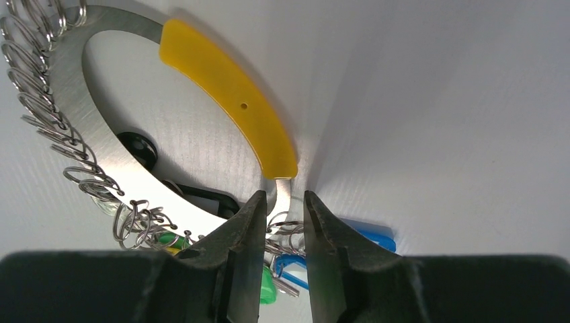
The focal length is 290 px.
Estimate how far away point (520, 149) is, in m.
0.128
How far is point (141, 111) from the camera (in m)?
0.131
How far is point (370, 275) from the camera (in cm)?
4.2
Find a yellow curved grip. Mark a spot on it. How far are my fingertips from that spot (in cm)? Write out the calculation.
Where the fingertips would meet: at (283, 195), depth ≈ 14.9 cm
Yellow curved grip: at (189, 52), depth ≈ 10.8 cm
Ahead = object depth - fingertip depth = 10.8 - 14.9 = -4.1 cm
Right of the fingertips ≈ -3.5 cm
Down from the fingertips ≈ -5.8 cm
Distance = √(ahead² + right² + down²) = √((-4.1)² + (-3.5)² + (-5.8)²) = 7.9 cm
